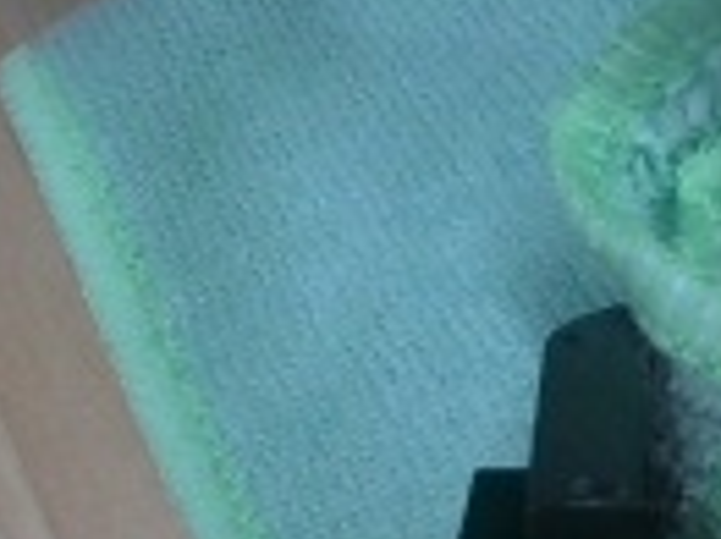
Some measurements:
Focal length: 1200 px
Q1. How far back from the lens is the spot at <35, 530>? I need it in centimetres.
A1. 14.9 cm

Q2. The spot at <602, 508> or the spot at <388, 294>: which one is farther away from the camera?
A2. the spot at <388, 294>

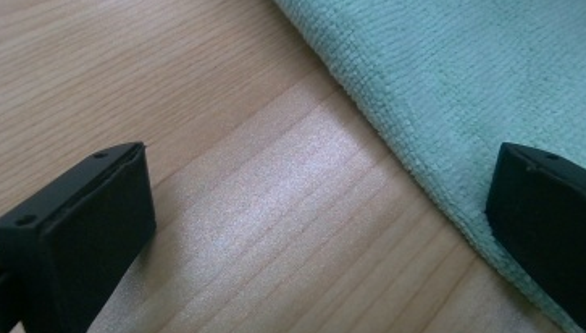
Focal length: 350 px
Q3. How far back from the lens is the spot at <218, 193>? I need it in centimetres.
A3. 10.1 cm

